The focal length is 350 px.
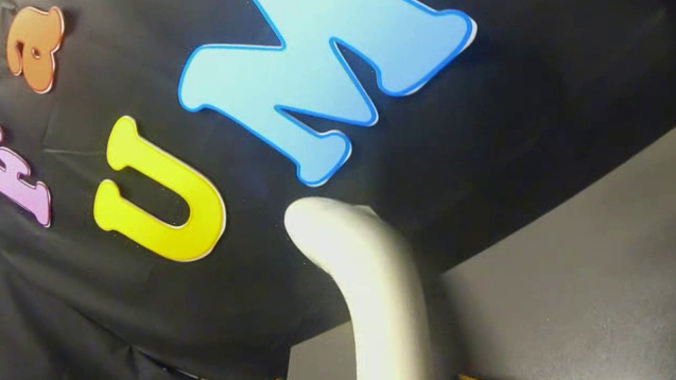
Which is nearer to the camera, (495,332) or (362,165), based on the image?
(495,332)

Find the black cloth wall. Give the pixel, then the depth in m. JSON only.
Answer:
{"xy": [523, 105], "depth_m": 0.395}

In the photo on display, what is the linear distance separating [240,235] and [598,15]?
0.688 m

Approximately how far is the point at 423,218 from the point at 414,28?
1.019 ft

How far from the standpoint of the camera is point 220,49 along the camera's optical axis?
41.1 cm

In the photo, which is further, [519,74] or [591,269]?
[519,74]

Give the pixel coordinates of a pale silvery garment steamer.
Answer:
(387, 350)

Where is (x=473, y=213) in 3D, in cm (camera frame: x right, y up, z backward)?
(20.1, -3.7, -48.8)

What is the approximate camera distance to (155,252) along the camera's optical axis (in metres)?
0.653

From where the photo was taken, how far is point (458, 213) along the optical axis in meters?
0.495

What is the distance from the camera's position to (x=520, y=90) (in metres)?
0.386

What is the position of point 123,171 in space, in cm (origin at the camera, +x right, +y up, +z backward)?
(-39.6, 5.4, -55.8)

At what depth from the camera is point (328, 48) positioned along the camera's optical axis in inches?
15.49

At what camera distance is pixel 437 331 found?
0.566ft

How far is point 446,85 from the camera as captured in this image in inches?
15.73

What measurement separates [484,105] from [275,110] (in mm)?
271

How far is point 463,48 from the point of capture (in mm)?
368

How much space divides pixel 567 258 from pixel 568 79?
1.205 ft

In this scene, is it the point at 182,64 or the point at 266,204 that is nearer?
the point at 182,64
